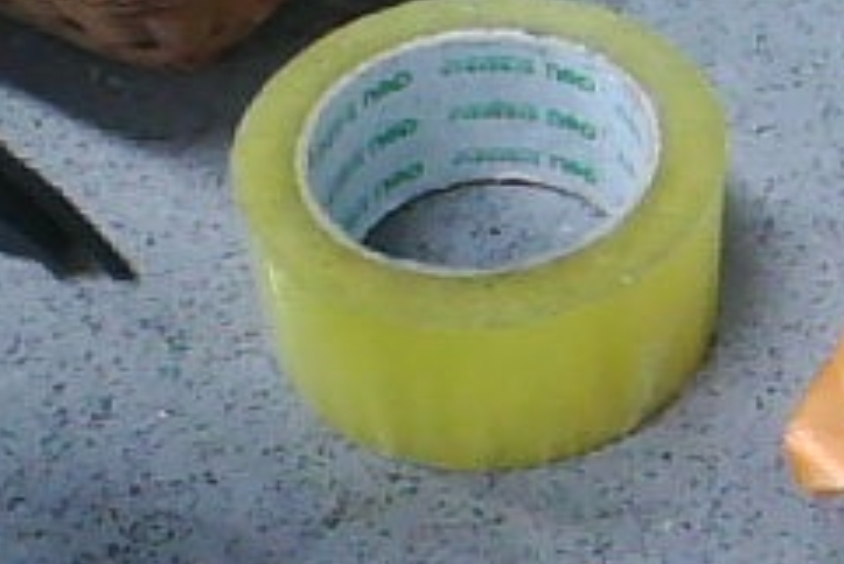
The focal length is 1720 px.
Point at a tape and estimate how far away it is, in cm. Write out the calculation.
Position in the image: (516, 366)
Endpoints: (250, 231), (719, 231)
Size in pixels = 719 - 250 = 469 px
Real size ≈ 10.1 cm
Depth = focal length * real size / size in pixels = 1720 * 10.1 / 469 = 37.0 cm
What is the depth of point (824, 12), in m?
0.481
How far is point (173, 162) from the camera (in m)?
0.458
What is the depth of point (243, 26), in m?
0.477
